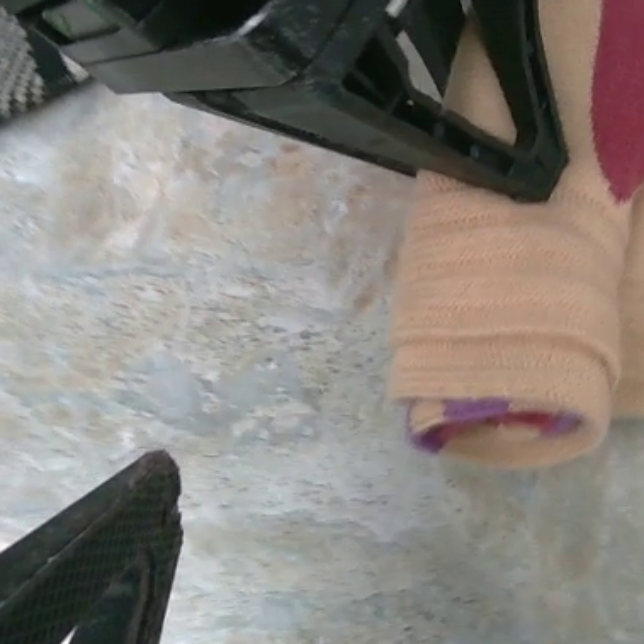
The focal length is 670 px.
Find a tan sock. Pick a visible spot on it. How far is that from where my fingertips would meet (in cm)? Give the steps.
Where the fingertips would meet: pixel (421, 488), depth ≈ 9.5 cm
Tan sock: pixel (505, 372), depth ≈ 12.6 cm
Ahead = object depth - fingertip depth = 12.6 - 9.5 = 3.1 cm
Right of the fingertips ≈ 1.6 cm
Down from the fingertips ≈ -1.1 cm
Total distance = √(ahead² + right² + down²) = √(3.1² + 1.6² + (-1.1)²) = 3.7 cm
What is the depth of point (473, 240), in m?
0.137
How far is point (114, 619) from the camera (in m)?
0.081
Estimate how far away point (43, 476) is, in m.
0.165
